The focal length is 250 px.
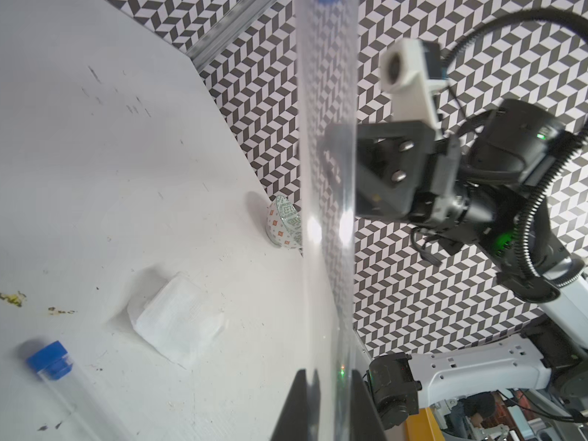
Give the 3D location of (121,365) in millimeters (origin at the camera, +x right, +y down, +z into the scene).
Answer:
(-134, 106, 198)

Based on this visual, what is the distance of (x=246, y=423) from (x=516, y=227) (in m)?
0.329

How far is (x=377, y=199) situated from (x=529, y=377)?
1.203 feet

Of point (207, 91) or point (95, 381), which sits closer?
point (95, 381)

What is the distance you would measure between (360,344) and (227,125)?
640mm

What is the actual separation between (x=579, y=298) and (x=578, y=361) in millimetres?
98

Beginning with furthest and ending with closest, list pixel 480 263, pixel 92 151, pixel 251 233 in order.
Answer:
1. pixel 480 263
2. pixel 251 233
3. pixel 92 151

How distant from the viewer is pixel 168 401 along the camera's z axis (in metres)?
0.212

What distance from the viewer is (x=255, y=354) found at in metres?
0.326

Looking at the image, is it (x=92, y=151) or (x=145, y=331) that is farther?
(x=92, y=151)

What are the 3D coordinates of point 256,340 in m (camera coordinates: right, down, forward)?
(-0.051, 0.157, 0.340)

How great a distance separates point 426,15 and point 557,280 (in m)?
0.555

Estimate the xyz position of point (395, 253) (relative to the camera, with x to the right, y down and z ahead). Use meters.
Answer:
(0.273, 0.085, 0.635)

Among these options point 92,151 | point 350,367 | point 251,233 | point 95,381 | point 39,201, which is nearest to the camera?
point 350,367

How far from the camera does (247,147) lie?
26.98 inches

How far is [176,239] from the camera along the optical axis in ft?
1.018

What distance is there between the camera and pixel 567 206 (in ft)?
1.654

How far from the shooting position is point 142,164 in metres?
0.323

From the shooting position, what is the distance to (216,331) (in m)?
0.259

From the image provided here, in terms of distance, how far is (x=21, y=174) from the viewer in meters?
0.212

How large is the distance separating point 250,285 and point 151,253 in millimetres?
159

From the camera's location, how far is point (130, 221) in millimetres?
269

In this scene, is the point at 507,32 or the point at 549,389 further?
the point at 507,32
